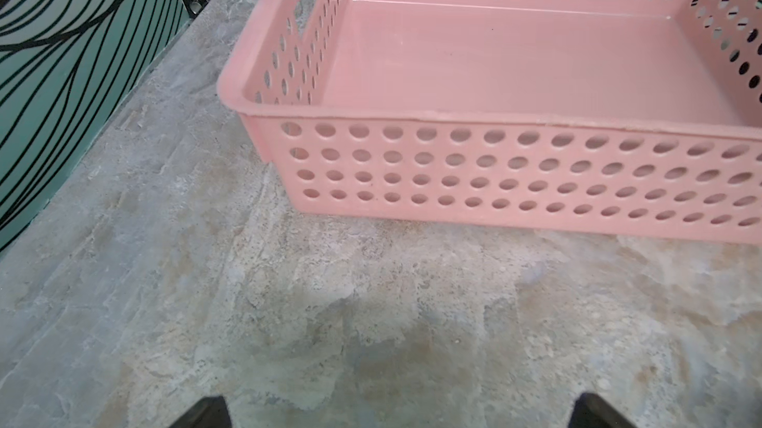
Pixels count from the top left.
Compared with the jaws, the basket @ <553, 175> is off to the right.
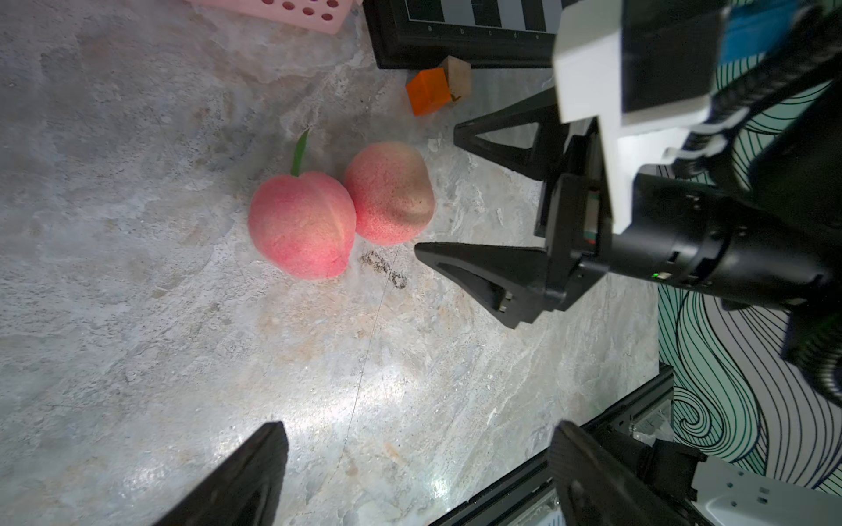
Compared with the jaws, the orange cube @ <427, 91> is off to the right.
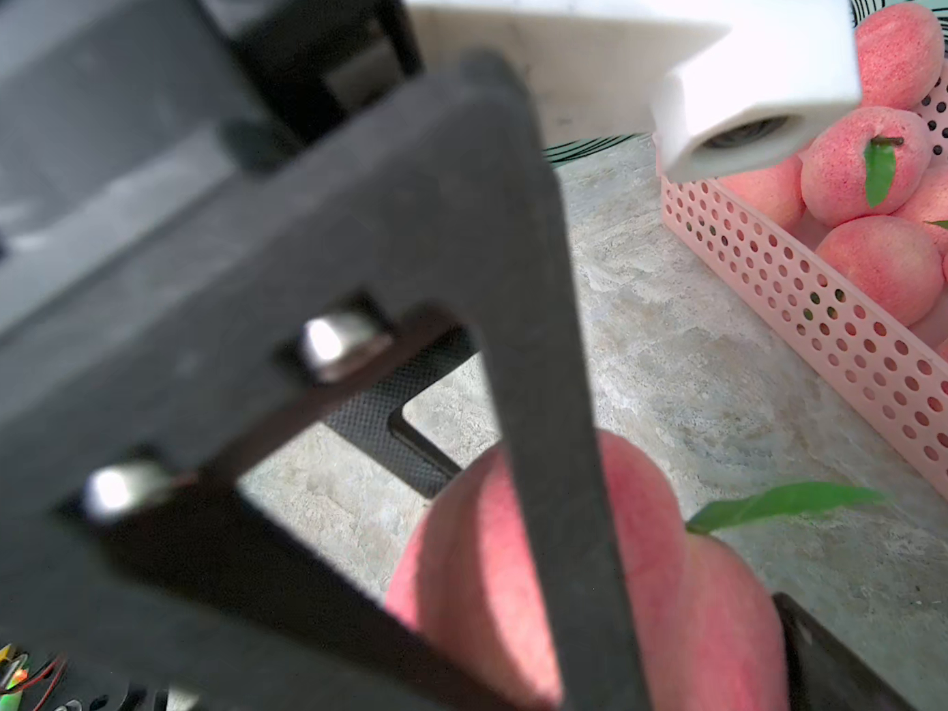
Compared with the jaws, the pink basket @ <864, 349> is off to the right.
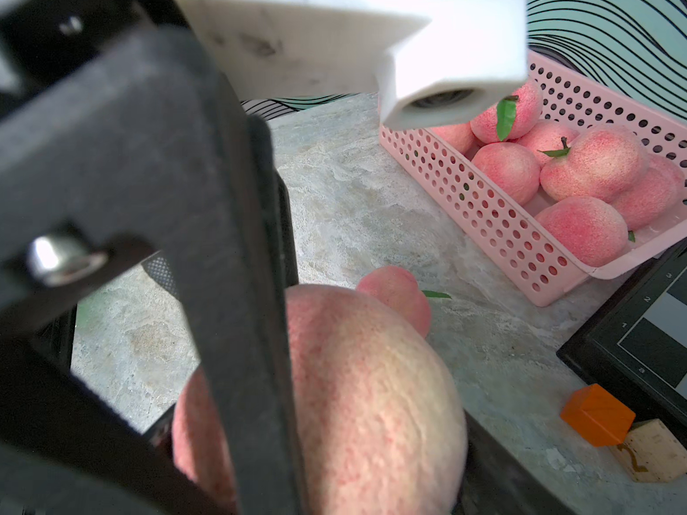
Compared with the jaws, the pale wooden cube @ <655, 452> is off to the right.
